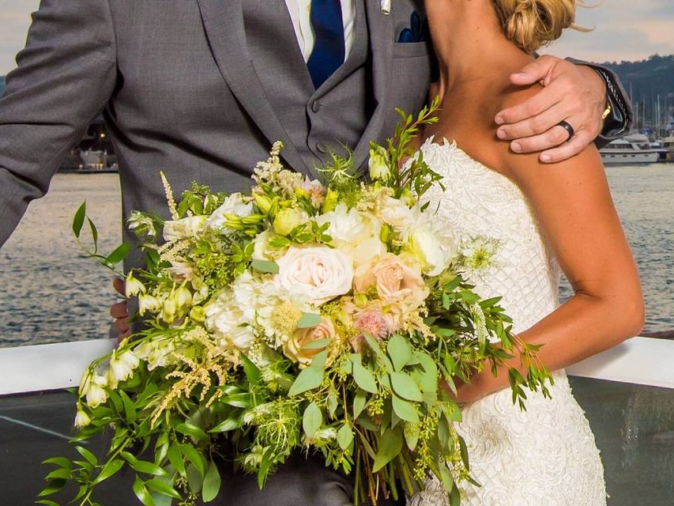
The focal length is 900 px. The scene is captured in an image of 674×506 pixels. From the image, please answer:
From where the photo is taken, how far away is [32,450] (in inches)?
184

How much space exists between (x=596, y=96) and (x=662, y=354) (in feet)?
1.65

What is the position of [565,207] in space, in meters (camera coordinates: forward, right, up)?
(1.49, 0.38, 0.08)

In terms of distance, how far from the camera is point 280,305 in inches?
41.6

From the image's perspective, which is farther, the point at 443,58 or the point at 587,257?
the point at 443,58

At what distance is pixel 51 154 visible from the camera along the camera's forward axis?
1.45 metres

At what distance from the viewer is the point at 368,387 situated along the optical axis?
3.35ft

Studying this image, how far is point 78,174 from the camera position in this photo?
97.5 ft

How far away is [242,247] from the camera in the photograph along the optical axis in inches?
44.3

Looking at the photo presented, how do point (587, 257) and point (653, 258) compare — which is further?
point (653, 258)

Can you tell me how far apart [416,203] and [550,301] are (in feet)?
1.94

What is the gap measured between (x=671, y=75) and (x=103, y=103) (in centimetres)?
1998

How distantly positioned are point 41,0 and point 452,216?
78 cm

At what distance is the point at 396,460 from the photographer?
4.01 feet

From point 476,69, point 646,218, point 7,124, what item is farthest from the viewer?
point 646,218

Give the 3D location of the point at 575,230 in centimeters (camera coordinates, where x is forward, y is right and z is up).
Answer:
(149, 39, 4)

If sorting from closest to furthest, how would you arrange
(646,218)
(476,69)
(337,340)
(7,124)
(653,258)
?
(337,340)
(7,124)
(476,69)
(653,258)
(646,218)

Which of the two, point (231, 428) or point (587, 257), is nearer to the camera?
point (231, 428)

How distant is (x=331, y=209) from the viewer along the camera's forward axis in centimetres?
113

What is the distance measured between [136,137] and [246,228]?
0.46 m

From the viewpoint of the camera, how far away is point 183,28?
4.85ft

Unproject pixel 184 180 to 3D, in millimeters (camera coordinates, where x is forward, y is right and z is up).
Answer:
(1509, -255, 121)

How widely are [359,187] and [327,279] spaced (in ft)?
0.54
